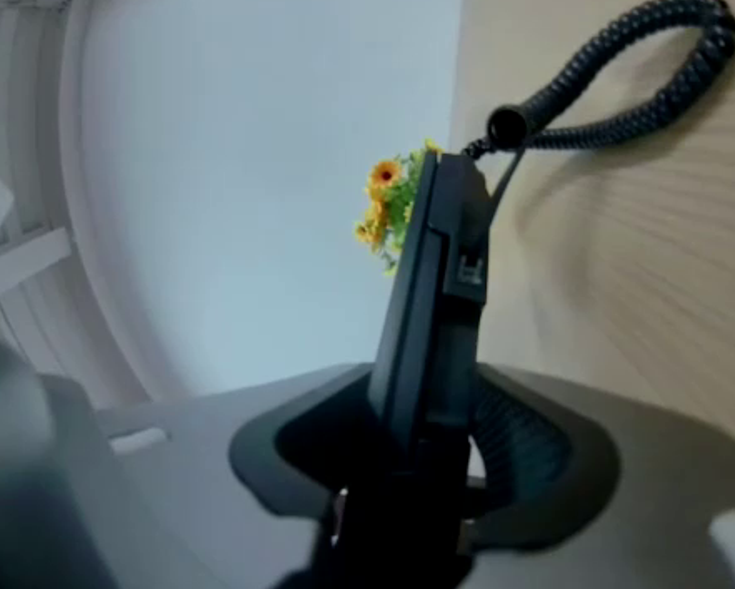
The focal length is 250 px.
> How much distance separates the camera from the phone near 432,279 in m?
Roughly 0.103 meters
> How much distance separates the camera from the spot at 269,139 in m?
Roughly 0.686 meters
> How much distance separates the camera from the spot at 645,329 in m?
Roughly 0.067 meters
> How much distance separates the camera from the spot at 559,251 in m?
Roughly 0.133 meters
> How much distance separates the camera from the spot at 582,271 in m?
Roughly 0.111 meters
> How much distance separates the camera from the spot at 589,306 in m?
Roughly 0.106 meters
